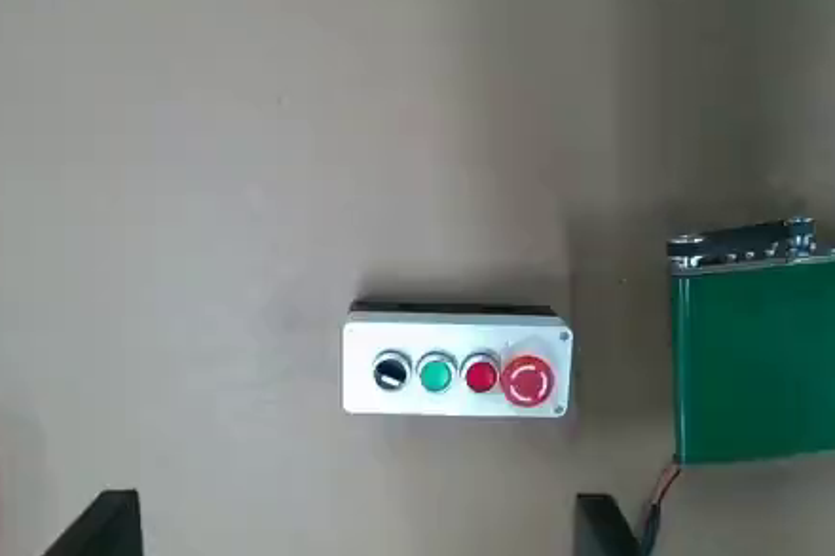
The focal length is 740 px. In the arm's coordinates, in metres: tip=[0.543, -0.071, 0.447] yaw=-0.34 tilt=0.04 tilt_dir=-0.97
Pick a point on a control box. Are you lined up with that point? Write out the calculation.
Control box: at (418, 359)
Going straight down, the gripper lands at: (381, 245)
Error right in the image ≈ 0.027 m
Error up in the image ≈ -0.077 m
Image right, in the arm's axes = (cos(yaw), sin(yaw)) = (cos(-0.34), sin(-0.34)) = (0.943, -0.333)
Image up, in the arm's axes = (-sin(yaw), cos(yaw)) = (0.333, 0.943)
Move = error right * image right + error up * image up = 0.027 * (0.943, -0.333) + (-0.077) * (0.333, 0.943) = (0.000, -0.082) m
Target = tip + move = (0.543, -0.071) + (0.000, -0.082) = (0.543, -0.153) m
Length of the move = sqrt(0.000^2 + (-0.082)^2) = 0.082 m
Lined up (within 0.02 m)? 0.082 >= 0.02, so no
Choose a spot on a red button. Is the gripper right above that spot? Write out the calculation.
Red button: at (526, 380)
Going straight down, the gripper lands at: (381, 245)
Error right in the image ≈ 0.104 m
Error up in the image ≈ -0.088 m
Image right, in the arm's axes = (cos(yaw), sin(yaw)) = (cos(-0.34), sin(-0.34)) = (0.943, -0.333)
Image up, in the arm's axes = (-sin(yaw), cos(yaw)) = (0.333, 0.943)
Move = error right * image right + error up * image up = 0.104 * (0.943, -0.333) + (-0.088) * (0.333, 0.943) = (0.069, -0.118) m
Target = tip + move = (0.543, -0.071) + (0.069, -0.118) = (0.612, -0.189) m
Length of the move = sqrt(0.069^2 + (-0.118)^2) = 0.137 m
Lined up (within 0.02 m)? 0.137 >= 0.02, so no
